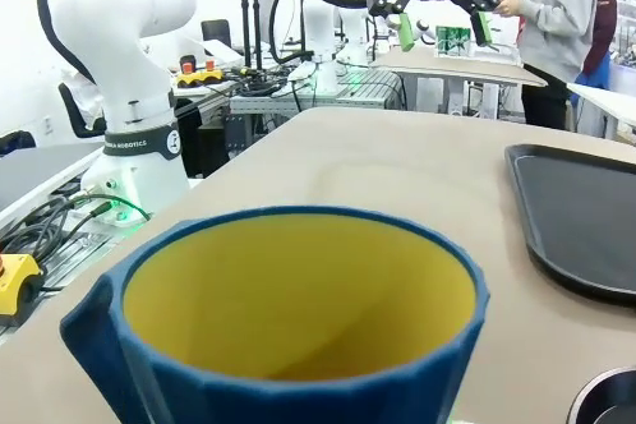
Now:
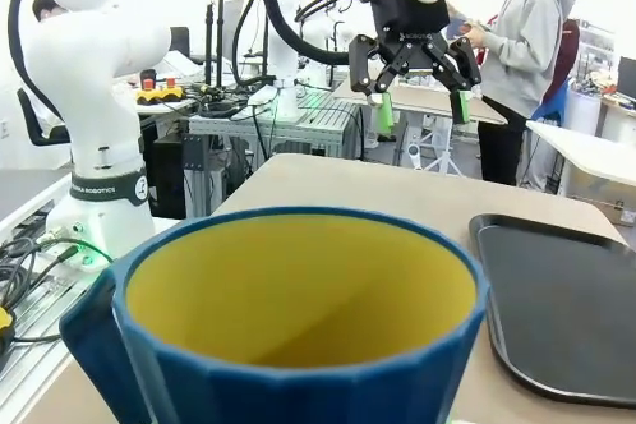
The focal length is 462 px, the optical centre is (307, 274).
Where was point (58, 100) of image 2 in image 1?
[86, 56]
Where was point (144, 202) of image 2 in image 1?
[177, 156]
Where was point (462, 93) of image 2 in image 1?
[482, 14]
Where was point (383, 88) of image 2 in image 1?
[400, 9]
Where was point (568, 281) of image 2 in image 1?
[612, 202]
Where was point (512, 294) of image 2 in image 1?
[552, 210]
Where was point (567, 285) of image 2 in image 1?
[611, 205]
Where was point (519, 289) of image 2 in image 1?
[558, 205]
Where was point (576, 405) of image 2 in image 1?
[627, 309]
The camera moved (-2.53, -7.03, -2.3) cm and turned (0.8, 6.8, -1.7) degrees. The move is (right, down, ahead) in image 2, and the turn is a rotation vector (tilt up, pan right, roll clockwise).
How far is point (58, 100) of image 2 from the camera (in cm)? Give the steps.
Match in image 1: (86, 56)
Lens distortion: too large to triangulate
Depth ≈ 54.0 cm
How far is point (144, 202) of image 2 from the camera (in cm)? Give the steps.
Match in image 1: (177, 156)
Lens distortion: too large to triangulate
Depth ≈ 69.8 cm
